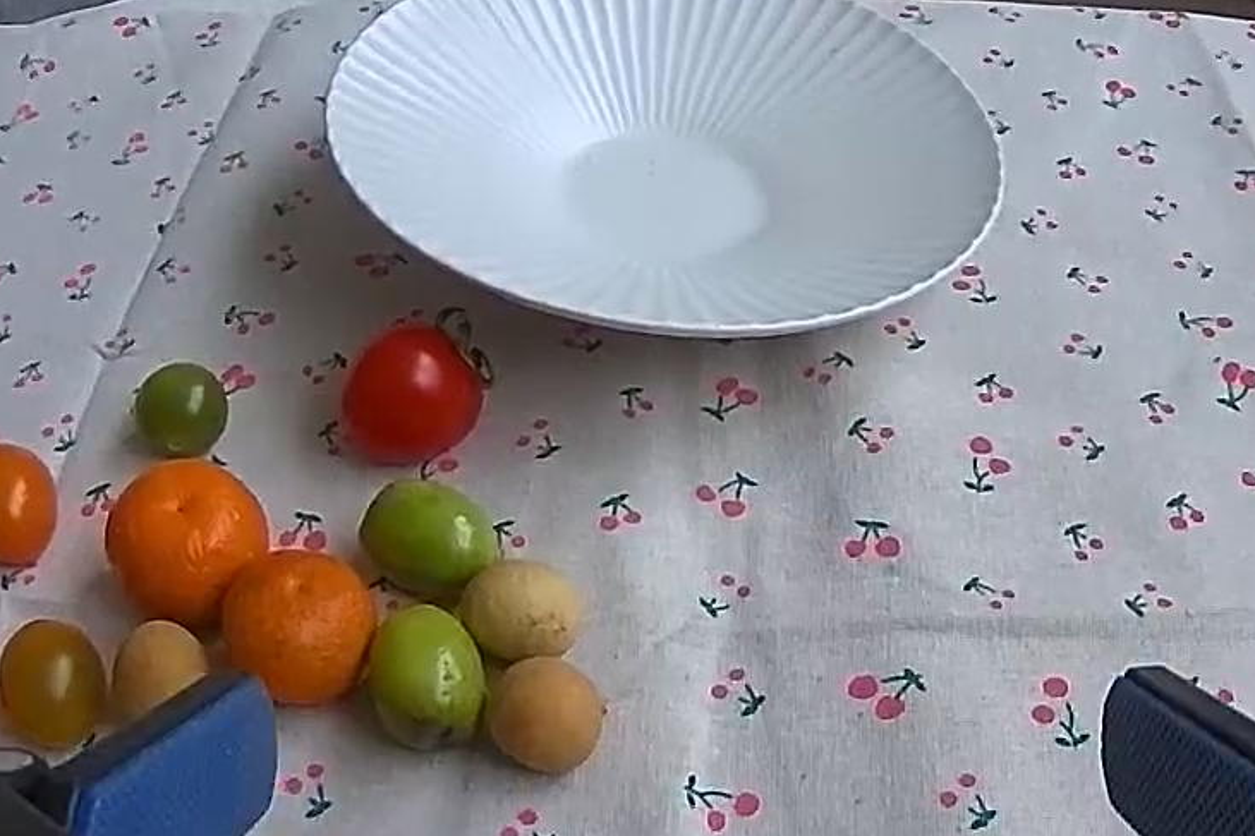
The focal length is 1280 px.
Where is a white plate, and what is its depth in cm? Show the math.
Position in the image: (510, 76)
Edges: (326, 100), (1002, 184)
Size in the image = √((1002 − 326)² + (184 − 100)²) = 681 px
Real size ≈ 20.8 cm
Depth = focal length × real size / size in the image = 1280 × 20.8 / 681 = 39.1 cm
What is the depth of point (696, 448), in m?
0.348
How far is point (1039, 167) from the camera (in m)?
0.429
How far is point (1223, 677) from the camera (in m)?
0.284
